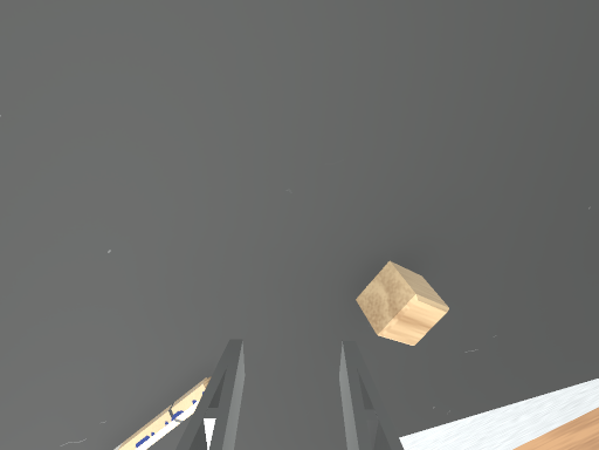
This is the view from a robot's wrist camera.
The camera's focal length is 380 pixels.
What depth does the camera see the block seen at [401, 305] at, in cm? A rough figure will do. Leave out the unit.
13
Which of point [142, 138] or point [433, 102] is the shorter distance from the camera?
point [142, 138]
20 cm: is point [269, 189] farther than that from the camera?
No
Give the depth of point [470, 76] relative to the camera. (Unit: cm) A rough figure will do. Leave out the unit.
11
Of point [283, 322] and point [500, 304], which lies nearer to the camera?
point [283, 322]
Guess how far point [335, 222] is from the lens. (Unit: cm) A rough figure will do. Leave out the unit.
13
